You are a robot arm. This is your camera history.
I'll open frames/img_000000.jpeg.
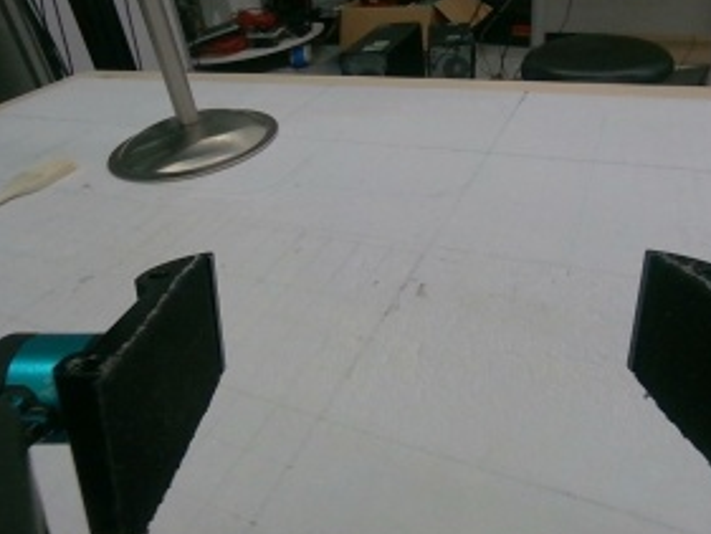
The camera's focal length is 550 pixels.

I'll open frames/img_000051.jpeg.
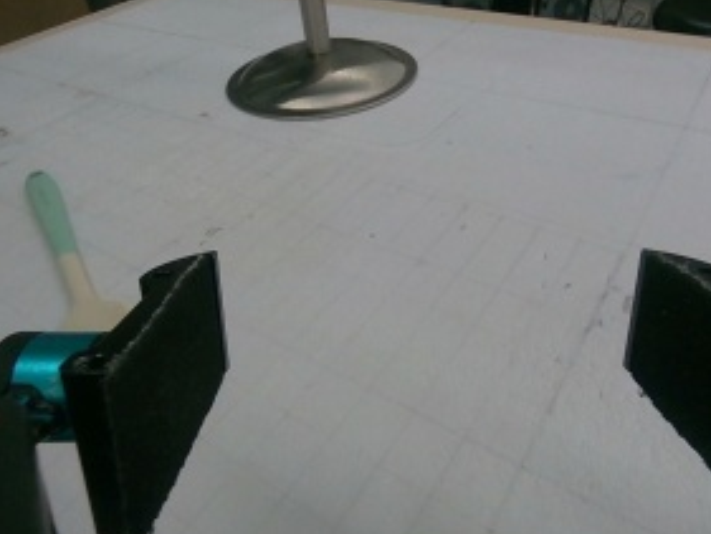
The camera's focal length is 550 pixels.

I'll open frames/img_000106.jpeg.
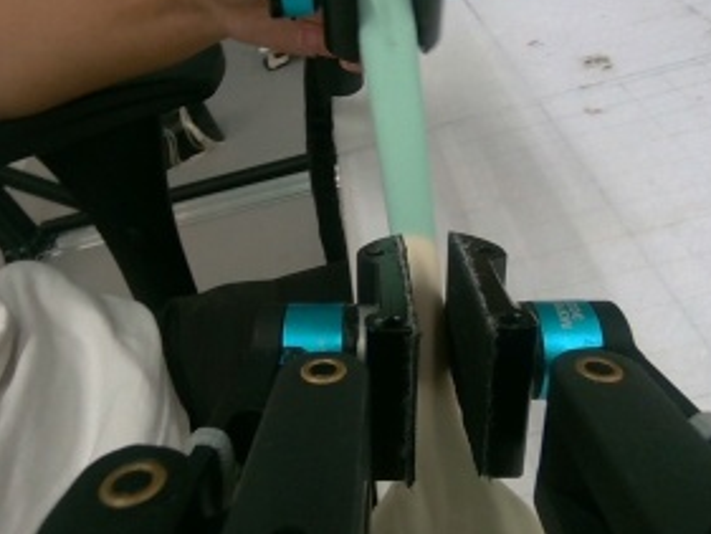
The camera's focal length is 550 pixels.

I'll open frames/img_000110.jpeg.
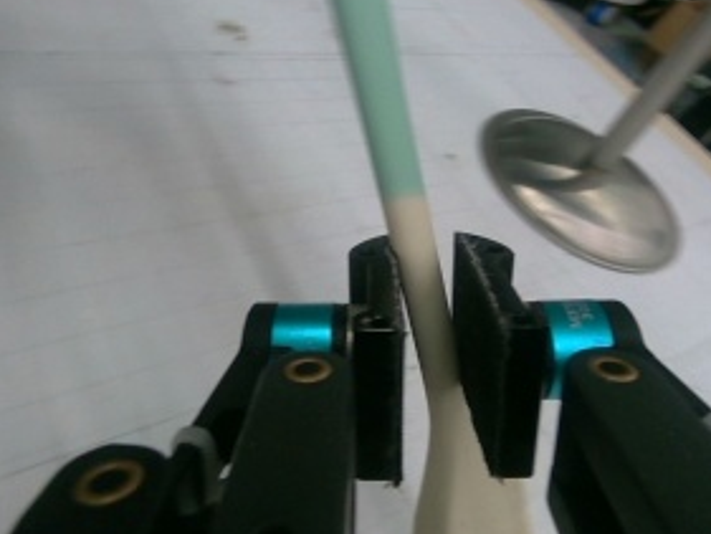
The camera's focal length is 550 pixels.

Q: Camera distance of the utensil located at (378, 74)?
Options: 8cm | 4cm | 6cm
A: 8cm
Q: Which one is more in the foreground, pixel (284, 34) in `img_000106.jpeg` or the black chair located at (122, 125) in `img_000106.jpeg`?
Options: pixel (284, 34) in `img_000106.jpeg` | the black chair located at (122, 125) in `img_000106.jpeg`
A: pixel (284, 34) in `img_000106.jpeg`
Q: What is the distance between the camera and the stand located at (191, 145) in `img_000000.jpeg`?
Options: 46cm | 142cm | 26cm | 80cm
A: 46cm
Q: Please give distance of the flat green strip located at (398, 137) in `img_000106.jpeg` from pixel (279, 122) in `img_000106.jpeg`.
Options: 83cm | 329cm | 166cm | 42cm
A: 166cm
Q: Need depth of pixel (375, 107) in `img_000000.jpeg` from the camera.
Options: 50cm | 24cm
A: 50cm
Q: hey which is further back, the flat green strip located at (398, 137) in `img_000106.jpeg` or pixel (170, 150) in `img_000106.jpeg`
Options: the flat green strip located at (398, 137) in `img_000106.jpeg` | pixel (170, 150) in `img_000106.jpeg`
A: pixel (170, 150) in `img_000106.jpeg`
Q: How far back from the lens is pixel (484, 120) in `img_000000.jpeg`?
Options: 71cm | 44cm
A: 44cm
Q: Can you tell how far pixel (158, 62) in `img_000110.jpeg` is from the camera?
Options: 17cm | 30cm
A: 30cm
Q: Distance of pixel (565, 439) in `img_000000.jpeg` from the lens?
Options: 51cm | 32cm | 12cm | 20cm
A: 20cm
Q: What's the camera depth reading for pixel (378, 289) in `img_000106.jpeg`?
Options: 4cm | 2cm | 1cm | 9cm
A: 9cm
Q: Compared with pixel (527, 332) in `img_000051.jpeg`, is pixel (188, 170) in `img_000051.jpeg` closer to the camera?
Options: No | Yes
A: No
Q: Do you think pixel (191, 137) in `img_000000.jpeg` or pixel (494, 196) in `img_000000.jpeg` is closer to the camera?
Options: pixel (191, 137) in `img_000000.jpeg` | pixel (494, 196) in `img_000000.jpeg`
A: pixel (494, 196) in `img_000000.jpeg`
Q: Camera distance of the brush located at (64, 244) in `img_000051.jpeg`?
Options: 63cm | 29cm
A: 29cm
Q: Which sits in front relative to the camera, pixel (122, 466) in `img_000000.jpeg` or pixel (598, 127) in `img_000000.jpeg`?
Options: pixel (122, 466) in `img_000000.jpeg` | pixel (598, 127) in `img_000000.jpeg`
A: pixel (122, 466) in `img_000000.jpeg`
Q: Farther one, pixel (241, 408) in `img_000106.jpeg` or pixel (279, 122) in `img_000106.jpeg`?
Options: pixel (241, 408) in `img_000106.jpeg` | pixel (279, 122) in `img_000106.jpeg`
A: pixel (279, 122) in `img_000106.jpeg`
